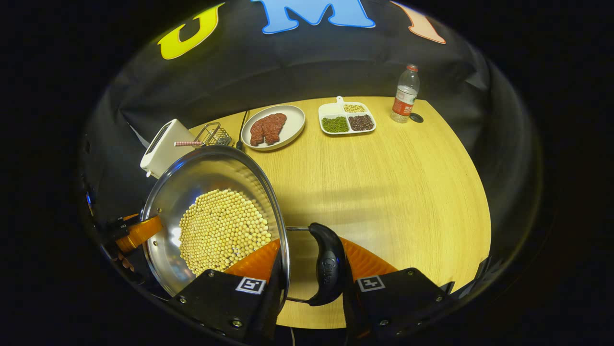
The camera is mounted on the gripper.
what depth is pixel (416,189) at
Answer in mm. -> Roughly 284 mm
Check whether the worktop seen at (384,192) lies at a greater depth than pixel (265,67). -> No
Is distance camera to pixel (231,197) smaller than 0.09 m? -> No
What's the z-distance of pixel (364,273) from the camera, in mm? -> Roughly 73 mm
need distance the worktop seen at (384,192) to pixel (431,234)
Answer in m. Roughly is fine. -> Roughly 0.16 m
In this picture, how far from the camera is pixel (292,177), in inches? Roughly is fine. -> Roughly 14 in
